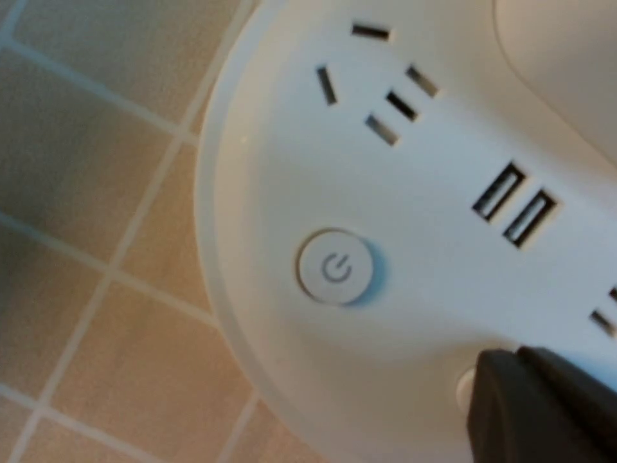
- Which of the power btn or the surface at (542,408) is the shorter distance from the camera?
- the surface at (542,408)
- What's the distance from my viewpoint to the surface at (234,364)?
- around 0.148 m
